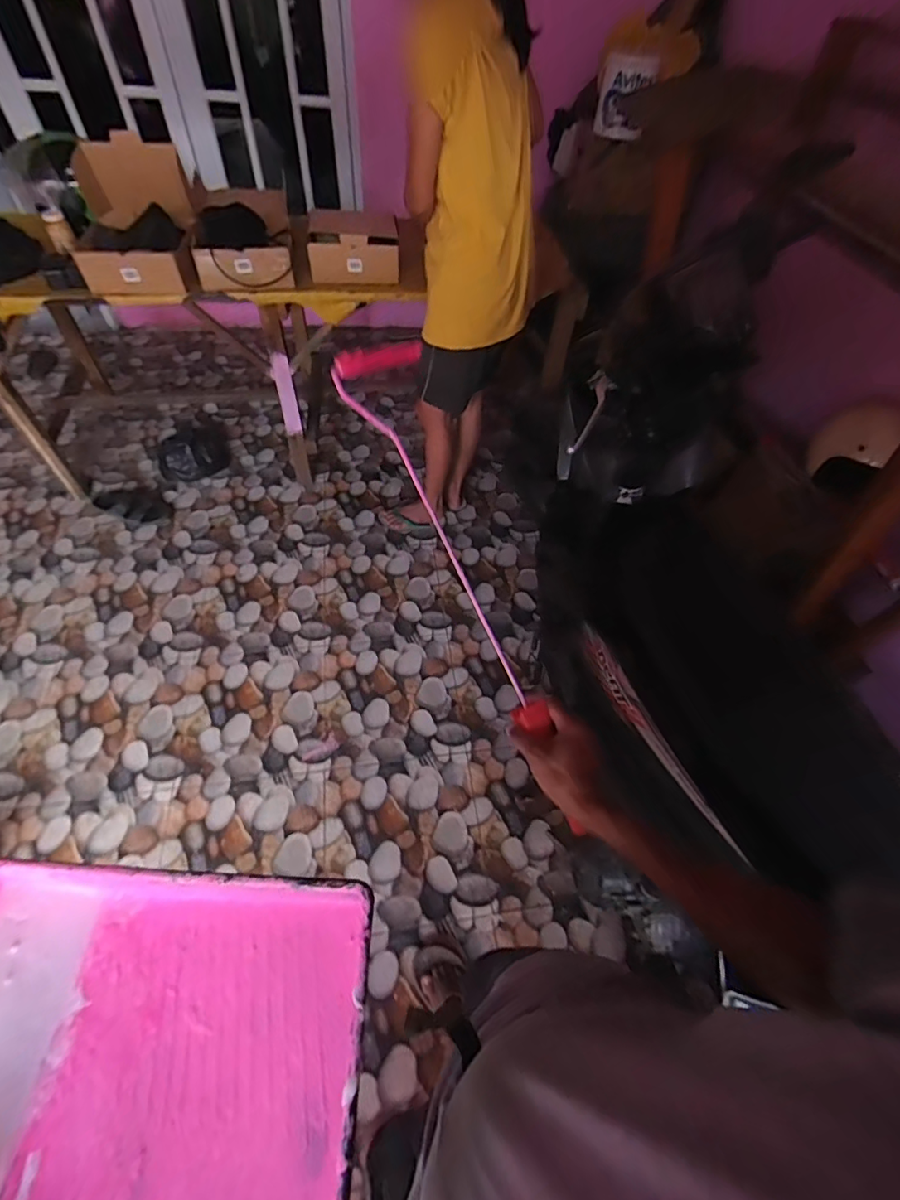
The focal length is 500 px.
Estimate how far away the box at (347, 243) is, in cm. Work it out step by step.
Edge pixels: (307, 247), (399, 247)
Real span ≈ 28.7 cm
Apparent span = 399 − 307 = 92 px
Depth = focal length × real span ÷ apparent span = 500 × 28.7 ÷ 92 = 156.0 cm
